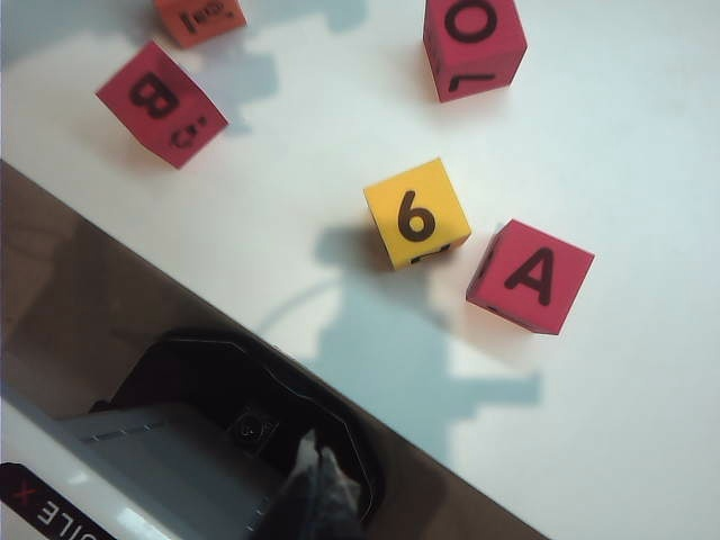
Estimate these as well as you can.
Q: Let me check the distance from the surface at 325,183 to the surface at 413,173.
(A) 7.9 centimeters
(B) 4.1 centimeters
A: A
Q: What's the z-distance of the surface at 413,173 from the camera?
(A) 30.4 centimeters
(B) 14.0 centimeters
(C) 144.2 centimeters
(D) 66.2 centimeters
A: A
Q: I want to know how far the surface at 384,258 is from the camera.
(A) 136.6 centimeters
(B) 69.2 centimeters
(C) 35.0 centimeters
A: C
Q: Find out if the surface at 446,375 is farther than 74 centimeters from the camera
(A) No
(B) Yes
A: A
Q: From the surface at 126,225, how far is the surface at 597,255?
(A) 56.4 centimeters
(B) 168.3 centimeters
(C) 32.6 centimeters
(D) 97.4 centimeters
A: C
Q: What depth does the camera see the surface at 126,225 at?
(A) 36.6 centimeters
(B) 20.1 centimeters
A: A
